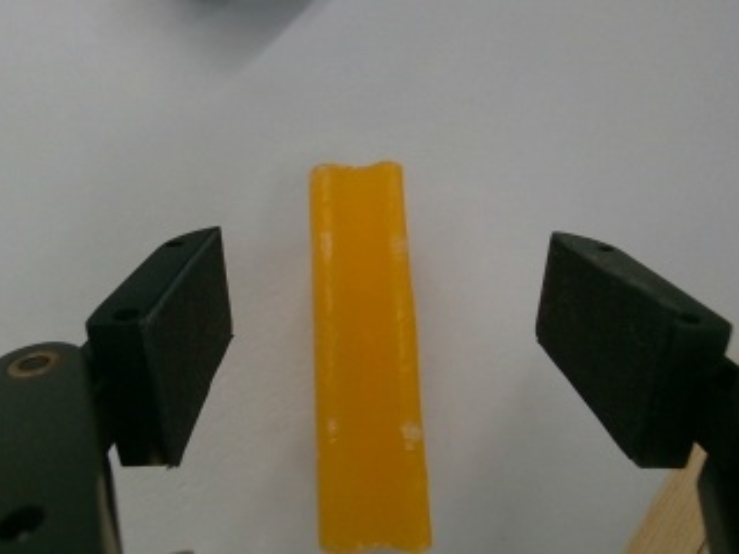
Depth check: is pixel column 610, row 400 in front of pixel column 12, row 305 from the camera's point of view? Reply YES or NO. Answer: YES
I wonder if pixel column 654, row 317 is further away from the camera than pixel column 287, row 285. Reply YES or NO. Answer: NO
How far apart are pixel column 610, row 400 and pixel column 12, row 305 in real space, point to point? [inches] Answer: 8.8
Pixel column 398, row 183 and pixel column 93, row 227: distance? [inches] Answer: 5.6
